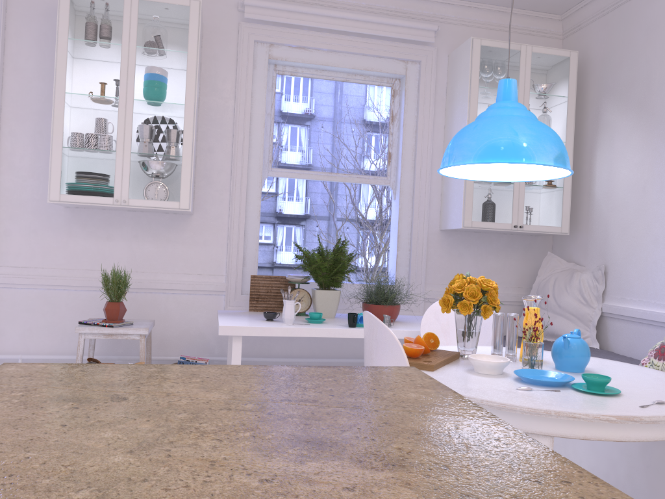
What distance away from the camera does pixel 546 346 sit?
148 inches

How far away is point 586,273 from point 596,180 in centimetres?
66

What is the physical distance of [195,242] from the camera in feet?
12.9

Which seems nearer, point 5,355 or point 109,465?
point 109,465

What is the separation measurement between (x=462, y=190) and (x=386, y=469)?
11.8ft

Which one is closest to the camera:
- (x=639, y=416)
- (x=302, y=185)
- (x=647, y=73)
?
(x=639, y=416)

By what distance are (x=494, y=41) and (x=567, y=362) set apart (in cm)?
261

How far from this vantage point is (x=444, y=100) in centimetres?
431

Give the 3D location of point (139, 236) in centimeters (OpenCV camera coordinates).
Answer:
(-130, -9, 387)

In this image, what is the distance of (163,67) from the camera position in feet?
11.5

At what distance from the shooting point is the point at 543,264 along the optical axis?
4.27 m

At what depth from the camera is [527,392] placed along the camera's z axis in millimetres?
1781

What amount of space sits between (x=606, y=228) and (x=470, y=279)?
2.04 meters

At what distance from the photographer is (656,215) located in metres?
3.46

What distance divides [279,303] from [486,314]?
1.79m

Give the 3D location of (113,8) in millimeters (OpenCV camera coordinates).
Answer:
(-1313, -1445, 3449)

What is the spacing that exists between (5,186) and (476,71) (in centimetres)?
320

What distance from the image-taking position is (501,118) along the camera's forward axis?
7.69 ft

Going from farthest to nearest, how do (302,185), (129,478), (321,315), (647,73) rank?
(302,185)
(647,73)
(321,315)
(129,478)

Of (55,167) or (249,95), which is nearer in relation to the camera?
(55,167)

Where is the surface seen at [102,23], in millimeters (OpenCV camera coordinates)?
(-1374, -1347, 3436)

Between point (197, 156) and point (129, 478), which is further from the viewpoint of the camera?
point (197, 156)

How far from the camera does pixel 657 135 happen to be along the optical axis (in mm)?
3486
